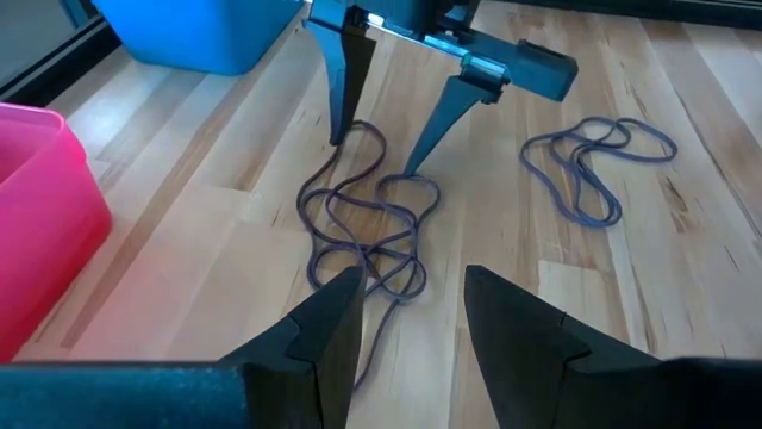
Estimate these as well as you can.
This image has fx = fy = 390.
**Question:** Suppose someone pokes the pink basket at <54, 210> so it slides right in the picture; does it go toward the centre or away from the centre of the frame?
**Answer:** Toward the centre.

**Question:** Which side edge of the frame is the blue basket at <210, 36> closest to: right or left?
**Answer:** Left.

